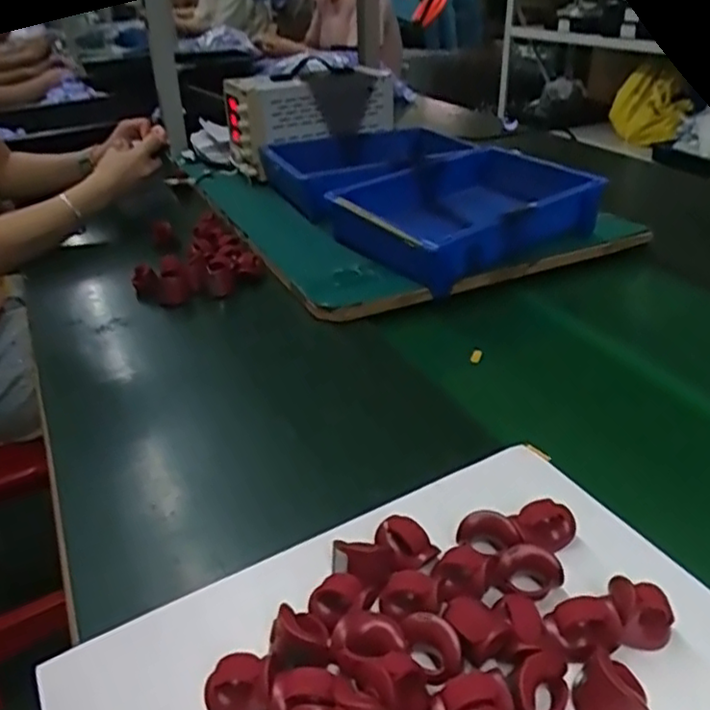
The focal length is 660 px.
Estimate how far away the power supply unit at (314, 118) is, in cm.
110.1
